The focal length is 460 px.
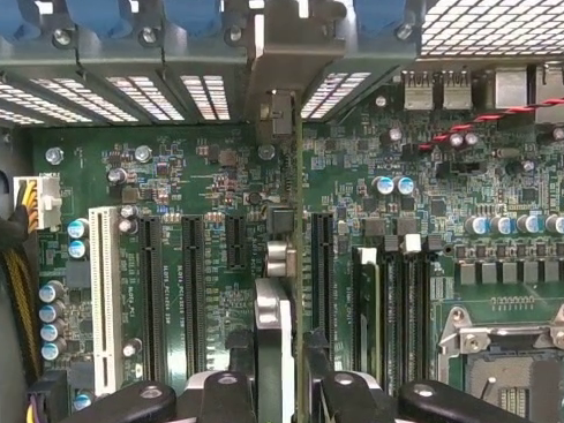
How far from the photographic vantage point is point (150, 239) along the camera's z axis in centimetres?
21.2

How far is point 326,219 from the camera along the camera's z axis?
21.4 centimetres

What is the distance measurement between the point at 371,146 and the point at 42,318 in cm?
17.4

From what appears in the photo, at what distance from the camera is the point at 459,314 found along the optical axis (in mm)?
228

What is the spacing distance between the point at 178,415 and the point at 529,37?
168mm

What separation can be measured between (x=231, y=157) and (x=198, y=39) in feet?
0.356

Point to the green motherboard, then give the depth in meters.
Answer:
(445, 174), 0.222 meters

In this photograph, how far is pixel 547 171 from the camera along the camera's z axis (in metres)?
0.228

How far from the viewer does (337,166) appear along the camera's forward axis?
22.0 centimetres

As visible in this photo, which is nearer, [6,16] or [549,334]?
[6,16]

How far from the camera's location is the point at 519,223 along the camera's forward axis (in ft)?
0.737

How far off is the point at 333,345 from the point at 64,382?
12.9cm

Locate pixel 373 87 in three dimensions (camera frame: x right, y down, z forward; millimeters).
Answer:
(28, -39, 143)

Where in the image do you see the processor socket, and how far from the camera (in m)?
(509, 357), 0.229 m

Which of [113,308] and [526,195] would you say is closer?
[113,308]

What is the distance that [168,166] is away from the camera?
0.699 feet

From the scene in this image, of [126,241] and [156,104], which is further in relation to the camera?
[126,241]

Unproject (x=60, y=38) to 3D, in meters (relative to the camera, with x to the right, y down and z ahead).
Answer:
(-0.051, -0.040, 0.102)

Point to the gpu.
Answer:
(275, 317)

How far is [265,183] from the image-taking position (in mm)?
217
